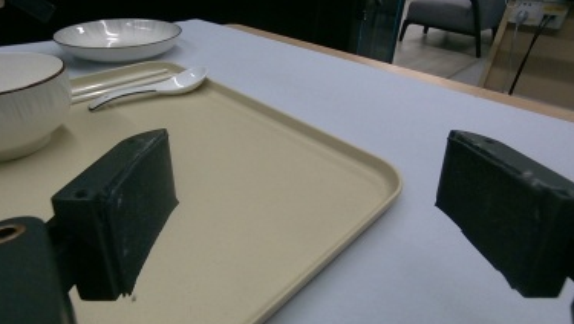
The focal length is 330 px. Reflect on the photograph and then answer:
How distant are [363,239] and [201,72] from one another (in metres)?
0.283

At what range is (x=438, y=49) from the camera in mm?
3042

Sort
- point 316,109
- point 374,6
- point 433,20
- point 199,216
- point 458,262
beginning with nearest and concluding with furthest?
point 458,262, point 199,216, point 316,109, point 374,6, point 433,20

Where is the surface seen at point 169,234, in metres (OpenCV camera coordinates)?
(-0.075, 0.046, 0.211)

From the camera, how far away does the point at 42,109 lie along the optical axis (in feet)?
0.855

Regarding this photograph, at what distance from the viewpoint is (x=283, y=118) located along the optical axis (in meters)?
0.329

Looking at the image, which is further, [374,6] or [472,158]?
[374,6]

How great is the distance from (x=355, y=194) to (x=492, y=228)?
0.162 metres

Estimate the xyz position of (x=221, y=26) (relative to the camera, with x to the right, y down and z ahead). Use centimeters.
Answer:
(-13.8, -28.5, 69.5)

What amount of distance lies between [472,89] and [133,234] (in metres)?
0.525

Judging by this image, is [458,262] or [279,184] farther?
[279,184]

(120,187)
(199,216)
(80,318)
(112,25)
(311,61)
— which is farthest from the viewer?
(112,25)

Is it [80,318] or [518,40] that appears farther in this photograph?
[518,40]

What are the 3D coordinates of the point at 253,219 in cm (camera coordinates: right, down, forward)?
(-2.3, 3.8, 22.3)

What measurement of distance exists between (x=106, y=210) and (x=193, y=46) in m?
0.553

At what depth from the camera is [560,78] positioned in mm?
1221

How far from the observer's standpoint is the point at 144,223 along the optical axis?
8.2 cm

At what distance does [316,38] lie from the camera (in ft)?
4.833

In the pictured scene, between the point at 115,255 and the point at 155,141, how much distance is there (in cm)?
3.2

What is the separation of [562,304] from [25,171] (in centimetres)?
37.0

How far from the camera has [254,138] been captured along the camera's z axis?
1.017 ft

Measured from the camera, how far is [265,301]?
0.175 meters

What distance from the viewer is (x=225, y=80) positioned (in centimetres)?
43.8
